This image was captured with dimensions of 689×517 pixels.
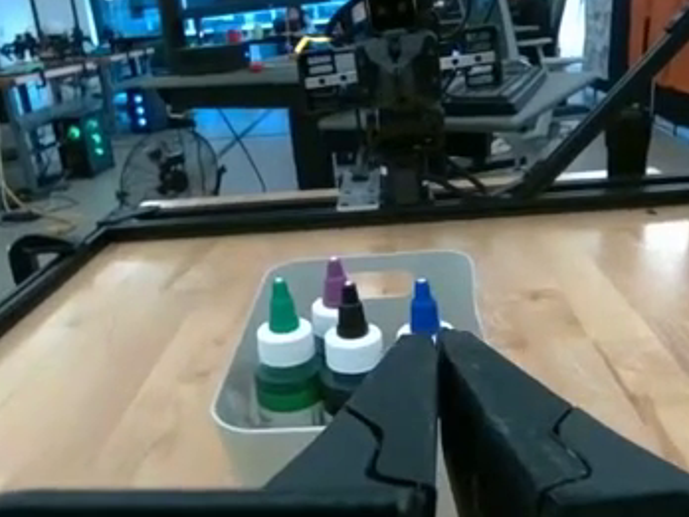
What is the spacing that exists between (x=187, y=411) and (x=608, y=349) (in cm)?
30.3

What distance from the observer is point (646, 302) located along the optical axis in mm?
521

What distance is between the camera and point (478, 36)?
0.586 meters

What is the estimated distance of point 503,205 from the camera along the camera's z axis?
0.761m

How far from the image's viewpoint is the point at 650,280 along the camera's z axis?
559mm

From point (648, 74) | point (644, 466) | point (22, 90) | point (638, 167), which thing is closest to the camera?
point (644, 466)

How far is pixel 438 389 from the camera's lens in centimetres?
8.8

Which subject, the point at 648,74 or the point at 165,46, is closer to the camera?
the point at 648,74

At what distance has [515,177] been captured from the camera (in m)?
0.828

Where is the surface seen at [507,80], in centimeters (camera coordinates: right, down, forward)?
(31.8, -34.6, 122.1)

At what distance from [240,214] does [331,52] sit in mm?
288

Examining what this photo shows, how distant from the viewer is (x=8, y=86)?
447.3 cm

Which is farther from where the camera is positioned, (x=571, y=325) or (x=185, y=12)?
(x=185, y=12)

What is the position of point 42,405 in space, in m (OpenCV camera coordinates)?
(-0.216, 0.105, 0.470)

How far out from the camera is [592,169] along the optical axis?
0.843 meters

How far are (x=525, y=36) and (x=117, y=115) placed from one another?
3456 mm

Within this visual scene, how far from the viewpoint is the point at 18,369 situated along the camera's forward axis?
52.6cm

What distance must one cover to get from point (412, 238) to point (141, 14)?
514.1cm

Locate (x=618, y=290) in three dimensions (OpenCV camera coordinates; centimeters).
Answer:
(23.9, 2.7, 54.9)

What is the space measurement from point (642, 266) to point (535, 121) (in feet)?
1.713

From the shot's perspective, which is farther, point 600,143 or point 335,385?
point 600,143

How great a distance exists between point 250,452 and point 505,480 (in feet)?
0.772

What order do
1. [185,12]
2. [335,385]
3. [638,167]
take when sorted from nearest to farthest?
1. [335,385]
2. [638,167]
3. [185,12]
